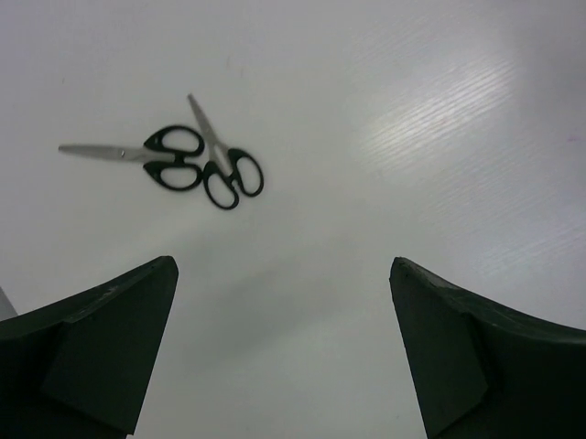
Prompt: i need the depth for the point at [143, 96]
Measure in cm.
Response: Close to 34.8 cm.

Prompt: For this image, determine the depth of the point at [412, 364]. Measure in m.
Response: Its depth is about 0.123 m.

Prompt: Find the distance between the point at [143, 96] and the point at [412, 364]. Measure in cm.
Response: Looks like 34.2 cm.

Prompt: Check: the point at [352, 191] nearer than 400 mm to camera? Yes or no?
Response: Yes.

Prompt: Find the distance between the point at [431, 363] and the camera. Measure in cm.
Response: Somewhere near 10.5 cm.

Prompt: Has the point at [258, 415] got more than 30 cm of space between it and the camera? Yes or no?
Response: Yes.

